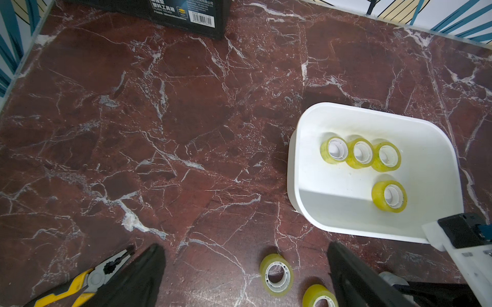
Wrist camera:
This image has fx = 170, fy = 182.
Is the yellow roll at pixel [387, 162] to the left or right of the tape roll at pixel [277, 289] in the image?
Answer: right
Within the camera frame, is the tape roll at pixel [277, 289] situated up or down from the yellow roll at pixel [387, 162]?
Answer: down
is a 100mm opening between the fingers wide enough for the yellow roll at pixel [387, 162]?
Answer: yes
